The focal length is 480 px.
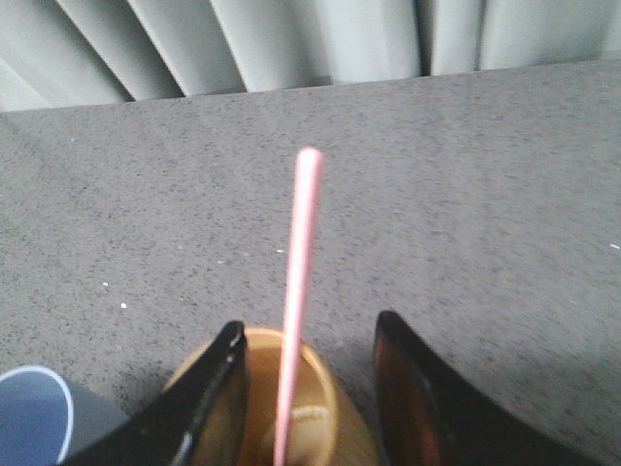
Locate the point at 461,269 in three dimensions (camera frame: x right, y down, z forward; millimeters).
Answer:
(113, 35, 351)

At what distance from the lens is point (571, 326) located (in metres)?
0.310

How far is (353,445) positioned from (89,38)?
0.485 metres

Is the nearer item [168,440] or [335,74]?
[168,440]

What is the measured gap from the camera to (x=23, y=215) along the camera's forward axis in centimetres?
50.6

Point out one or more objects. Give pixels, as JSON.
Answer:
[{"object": "bamboo holder", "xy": [297, 409]}, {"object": "chopstick", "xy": [299, 273]}]

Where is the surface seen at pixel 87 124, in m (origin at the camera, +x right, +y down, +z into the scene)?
(-0.258, -0.114, 0.565)

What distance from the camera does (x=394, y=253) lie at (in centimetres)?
37.2

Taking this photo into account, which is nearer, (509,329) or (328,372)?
(328,372)

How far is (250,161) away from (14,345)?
0.261 meters

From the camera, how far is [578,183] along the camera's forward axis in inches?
14.39

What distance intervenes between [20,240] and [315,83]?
346 mm

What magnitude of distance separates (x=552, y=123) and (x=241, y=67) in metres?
0.306

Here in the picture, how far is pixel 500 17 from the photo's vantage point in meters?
0.412

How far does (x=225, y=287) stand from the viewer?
39.3 centimetres

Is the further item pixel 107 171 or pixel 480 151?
pixel 107 171

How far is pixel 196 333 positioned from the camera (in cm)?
37.6

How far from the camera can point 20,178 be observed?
0.542 metres
